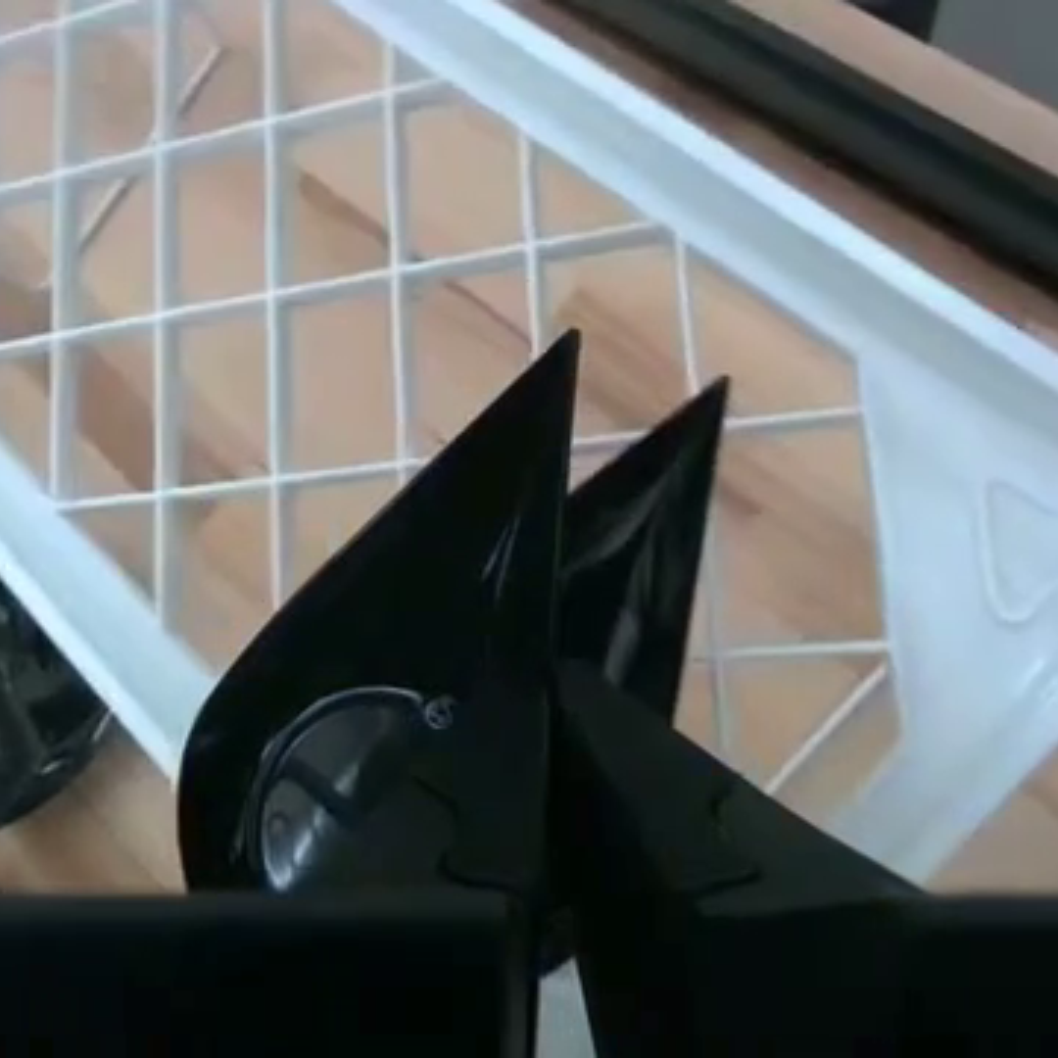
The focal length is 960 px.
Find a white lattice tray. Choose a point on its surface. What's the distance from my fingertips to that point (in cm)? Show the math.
Where the fingertips would meet: at (545, 697), depth ~ 10.9 cm
White lattice tray: at (345, 195), depth ~ 35.2 cm
Forward = object depth - fingertip depth = 35.2 - 10.9 = 24.3 cm
Right of the fingertips ~ -5.0 cm
Down from the fingertips ~ -14.3 cm
Distance = sqrt(forward**2 + right**2 + down**2) = sqrt(24.3**2 + (-5.0)**2 + (-14.3)**2) = 28.6 cm
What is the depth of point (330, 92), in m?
0.359
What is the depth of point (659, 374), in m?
0.305
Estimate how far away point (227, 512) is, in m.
0.349
